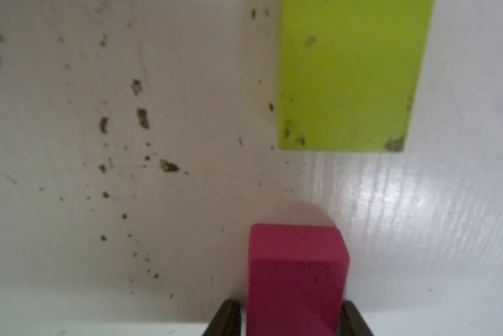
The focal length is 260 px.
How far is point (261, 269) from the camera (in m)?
0.071
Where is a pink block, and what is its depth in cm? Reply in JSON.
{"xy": [297, 256], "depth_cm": 7.2}
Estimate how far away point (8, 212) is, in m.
0.076
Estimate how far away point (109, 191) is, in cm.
7.6
